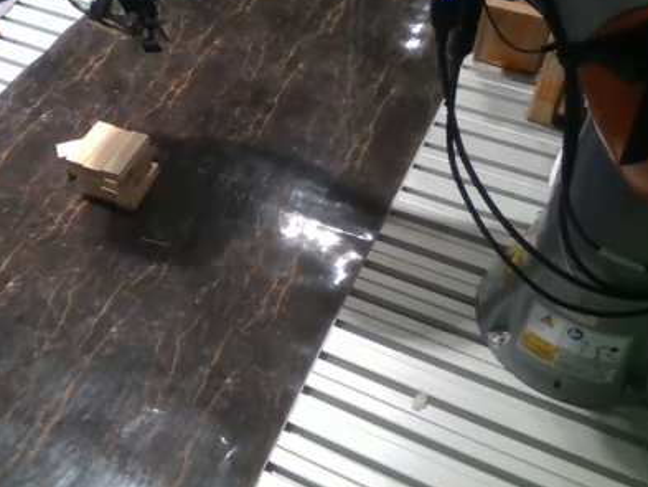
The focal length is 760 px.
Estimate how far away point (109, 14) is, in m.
0.742
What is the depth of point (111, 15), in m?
0.745
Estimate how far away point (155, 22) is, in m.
0.825
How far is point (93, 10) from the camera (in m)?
0.746
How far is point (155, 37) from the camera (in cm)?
82.2
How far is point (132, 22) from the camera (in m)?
0.778
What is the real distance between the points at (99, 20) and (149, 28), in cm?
7.2
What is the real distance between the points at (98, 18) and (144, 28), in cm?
7.0
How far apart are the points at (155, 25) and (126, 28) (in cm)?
5.1
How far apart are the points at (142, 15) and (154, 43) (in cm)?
4.0
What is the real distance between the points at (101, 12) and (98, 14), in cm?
0.5
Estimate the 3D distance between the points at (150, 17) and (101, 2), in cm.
8.7
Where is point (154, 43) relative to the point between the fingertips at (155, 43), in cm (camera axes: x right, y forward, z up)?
0.0, -1.7, -0.3
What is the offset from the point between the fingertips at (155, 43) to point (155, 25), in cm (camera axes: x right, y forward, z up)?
0.2, -1.4, 1.7
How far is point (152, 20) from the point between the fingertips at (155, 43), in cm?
2.9
